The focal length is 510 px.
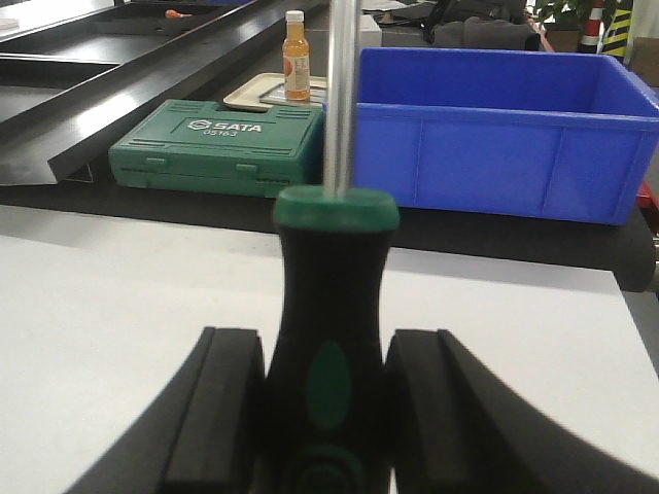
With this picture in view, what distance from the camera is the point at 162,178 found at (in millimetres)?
871

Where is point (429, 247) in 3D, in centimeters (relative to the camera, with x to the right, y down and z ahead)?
(15.7, 2.7, 79.1)

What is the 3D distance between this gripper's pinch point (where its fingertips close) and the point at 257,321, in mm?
556

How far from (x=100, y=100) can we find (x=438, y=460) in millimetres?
1326

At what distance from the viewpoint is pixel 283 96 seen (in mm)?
1280

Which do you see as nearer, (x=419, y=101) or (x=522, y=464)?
(x=522, y=464)

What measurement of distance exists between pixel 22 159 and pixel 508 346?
34.79 inches

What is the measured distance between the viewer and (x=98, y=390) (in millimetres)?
573

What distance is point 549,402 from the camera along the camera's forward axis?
1.808ft

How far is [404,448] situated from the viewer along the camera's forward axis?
0.10m

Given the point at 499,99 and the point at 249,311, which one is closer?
the point at 249,311

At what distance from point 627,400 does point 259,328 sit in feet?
1.39

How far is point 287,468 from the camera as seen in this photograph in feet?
0.32

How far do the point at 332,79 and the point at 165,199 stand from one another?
24.20 inches

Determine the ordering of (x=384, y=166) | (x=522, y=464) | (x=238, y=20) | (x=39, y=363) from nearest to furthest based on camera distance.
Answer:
(x=522, y=464)
(x=39, y=363)
(x=384, y=166)
(x=238, y=20)

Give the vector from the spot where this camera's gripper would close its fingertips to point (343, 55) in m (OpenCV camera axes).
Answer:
(0.010, -0.154, 0.241)

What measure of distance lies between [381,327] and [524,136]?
33.5cm

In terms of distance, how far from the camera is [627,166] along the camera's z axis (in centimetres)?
71.1

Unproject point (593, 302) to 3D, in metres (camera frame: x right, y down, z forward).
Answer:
(0.353, 0.096, 0.684)

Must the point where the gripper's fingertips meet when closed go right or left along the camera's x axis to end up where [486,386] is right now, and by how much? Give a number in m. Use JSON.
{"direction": "right", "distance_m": 0.028}

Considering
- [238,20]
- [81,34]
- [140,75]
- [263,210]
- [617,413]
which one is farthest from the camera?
[81,34]

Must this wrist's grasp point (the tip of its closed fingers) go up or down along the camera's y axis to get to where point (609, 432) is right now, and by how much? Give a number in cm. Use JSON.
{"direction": "down", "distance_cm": 17.6}

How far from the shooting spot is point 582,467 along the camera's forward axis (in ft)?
0.23

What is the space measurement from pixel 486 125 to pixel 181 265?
19.23 inches

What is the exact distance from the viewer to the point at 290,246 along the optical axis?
96 millimetres

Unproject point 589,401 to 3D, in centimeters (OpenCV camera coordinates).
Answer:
(28.0, 18.5, 55.1)

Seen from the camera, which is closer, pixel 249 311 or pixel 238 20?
pixel 249 311
